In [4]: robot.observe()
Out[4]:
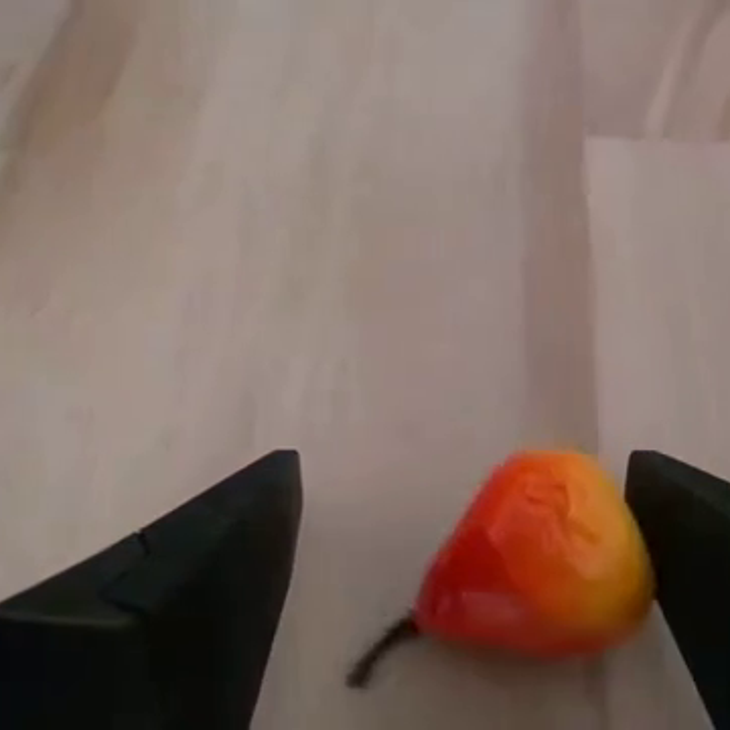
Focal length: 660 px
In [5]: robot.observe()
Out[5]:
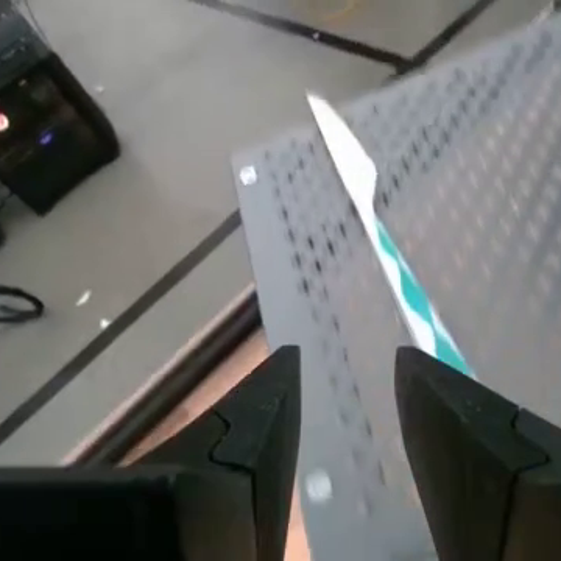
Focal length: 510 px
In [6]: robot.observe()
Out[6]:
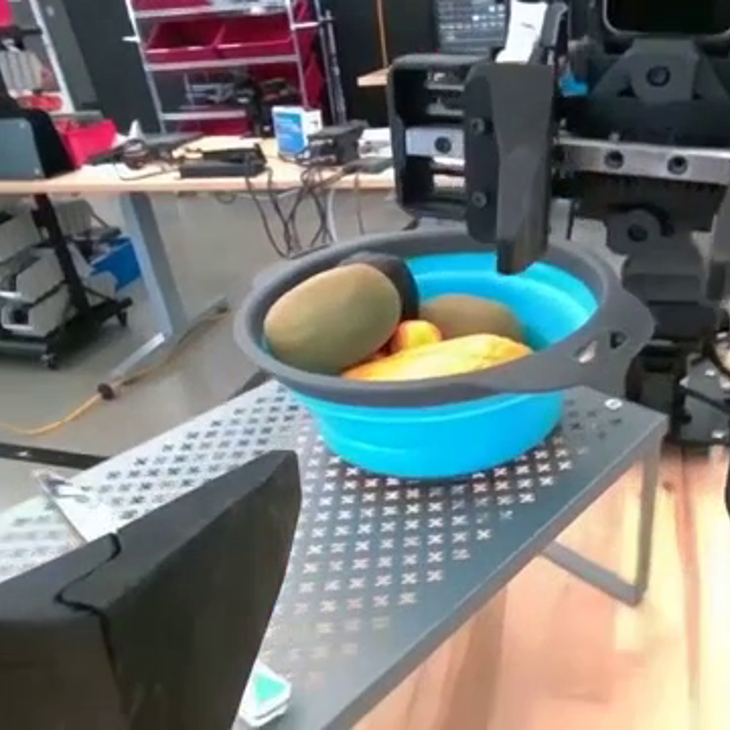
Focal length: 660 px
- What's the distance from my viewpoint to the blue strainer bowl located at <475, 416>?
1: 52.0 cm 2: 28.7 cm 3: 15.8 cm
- 2
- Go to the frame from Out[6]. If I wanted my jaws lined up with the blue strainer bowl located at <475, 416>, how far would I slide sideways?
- Left: 0.4 cm.
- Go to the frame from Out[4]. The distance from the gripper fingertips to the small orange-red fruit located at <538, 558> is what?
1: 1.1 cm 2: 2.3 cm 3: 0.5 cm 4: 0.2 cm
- 2
